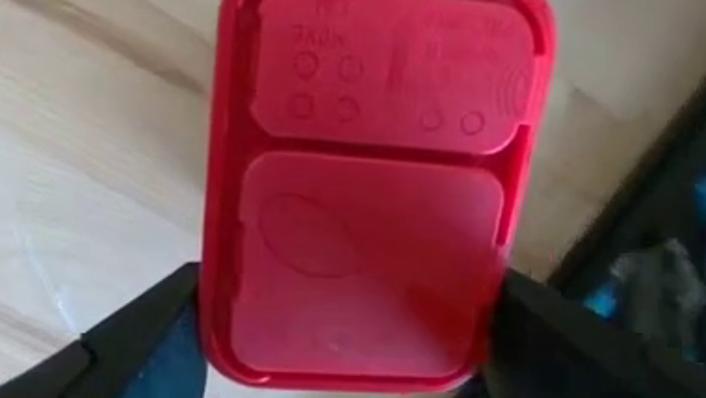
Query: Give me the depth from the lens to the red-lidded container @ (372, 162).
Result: Roughly 8.6 cm.
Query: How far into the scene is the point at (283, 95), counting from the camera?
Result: Roughly 8.2 cm from the viewpoint.
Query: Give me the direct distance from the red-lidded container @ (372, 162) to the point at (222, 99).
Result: That's roughly 2.3 cm.
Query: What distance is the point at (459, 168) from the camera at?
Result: It's 8.9 cm away.
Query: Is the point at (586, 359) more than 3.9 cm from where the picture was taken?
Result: Yes
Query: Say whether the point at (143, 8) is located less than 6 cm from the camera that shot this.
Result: No
